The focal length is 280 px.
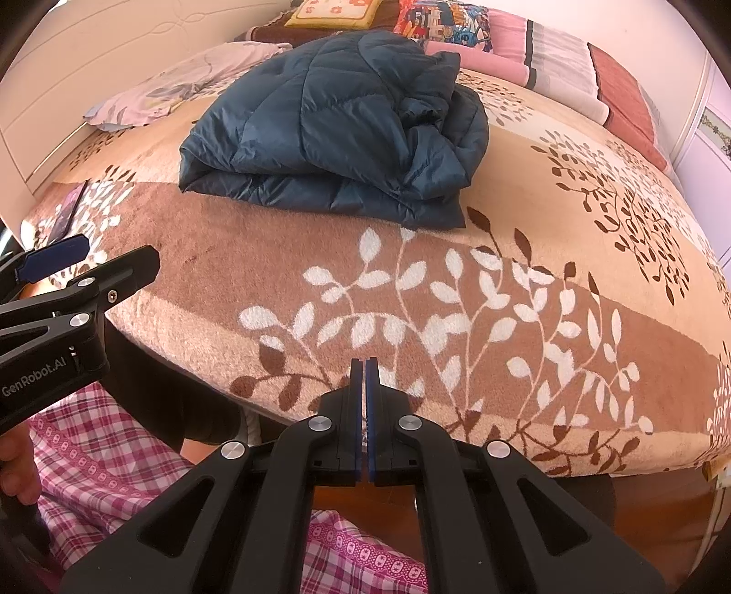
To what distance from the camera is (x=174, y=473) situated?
5.47 inches

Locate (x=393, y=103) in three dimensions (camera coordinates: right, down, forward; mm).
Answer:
(26, -162, 191)

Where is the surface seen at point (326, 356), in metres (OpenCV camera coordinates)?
(-0.024, 0.039, 0.189)

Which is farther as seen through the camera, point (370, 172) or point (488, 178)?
point (488, 178)

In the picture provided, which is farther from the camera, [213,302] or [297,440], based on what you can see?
[213,302]

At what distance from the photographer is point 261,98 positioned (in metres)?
0.18

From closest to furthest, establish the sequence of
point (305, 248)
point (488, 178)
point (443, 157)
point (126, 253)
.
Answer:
point (126, 253) → point (443, 157) → point (305, 248) → point (488, 178)

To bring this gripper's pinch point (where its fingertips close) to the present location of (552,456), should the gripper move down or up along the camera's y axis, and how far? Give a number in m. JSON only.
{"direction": "down", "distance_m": 0.080}

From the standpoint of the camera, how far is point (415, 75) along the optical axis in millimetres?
202

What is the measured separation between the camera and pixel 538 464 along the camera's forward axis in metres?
0.15

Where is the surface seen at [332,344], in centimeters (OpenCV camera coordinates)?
(-2.0, 3.1, 19.2)

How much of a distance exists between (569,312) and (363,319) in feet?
0.61

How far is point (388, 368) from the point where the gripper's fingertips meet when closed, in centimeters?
5.8

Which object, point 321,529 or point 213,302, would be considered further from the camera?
point 213,302

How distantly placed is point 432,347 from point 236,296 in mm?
154

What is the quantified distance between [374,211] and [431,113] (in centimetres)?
9.9

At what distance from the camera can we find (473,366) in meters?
0.18

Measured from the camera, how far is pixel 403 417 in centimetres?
8.0

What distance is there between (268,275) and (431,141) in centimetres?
16.5

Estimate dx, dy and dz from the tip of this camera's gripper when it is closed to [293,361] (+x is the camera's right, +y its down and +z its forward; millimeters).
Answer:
(-48, 6, 58)

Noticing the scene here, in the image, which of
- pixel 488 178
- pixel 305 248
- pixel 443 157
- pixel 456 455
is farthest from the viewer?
pixel 488 178

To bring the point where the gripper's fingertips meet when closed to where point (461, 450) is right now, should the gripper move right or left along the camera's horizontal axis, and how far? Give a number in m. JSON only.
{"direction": "right", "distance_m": 0.028}

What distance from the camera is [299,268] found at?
219 millimetres

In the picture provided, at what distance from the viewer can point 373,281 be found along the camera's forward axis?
21.4 centimetres

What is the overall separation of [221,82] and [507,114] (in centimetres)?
72.7

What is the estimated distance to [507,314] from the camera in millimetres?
203

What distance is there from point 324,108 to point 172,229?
19.5 centimetres
